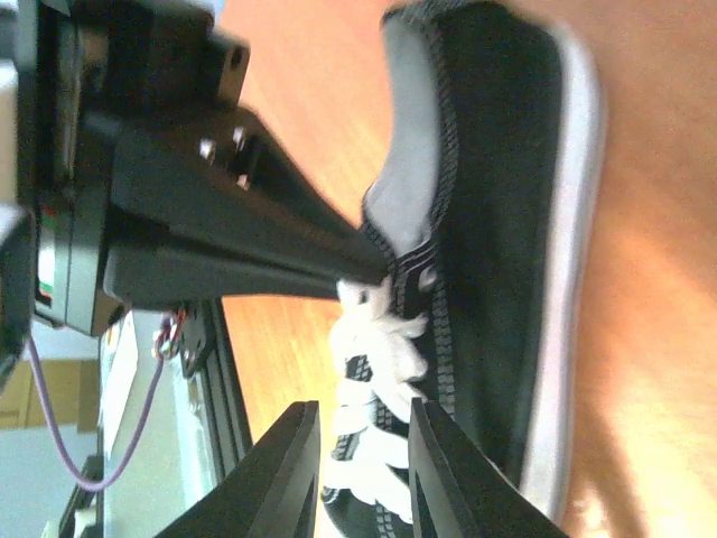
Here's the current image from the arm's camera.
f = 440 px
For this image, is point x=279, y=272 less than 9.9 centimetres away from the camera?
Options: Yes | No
No
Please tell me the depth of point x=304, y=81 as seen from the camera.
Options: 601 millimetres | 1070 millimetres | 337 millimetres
337 millimetres
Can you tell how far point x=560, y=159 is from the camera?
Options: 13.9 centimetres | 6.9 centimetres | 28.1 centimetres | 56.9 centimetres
13.9 centimetres
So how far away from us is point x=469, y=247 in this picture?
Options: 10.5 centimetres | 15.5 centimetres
15.5 centimetres
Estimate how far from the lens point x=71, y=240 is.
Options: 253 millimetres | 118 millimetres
118 millimetres
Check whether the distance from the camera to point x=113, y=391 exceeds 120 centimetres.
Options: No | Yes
No
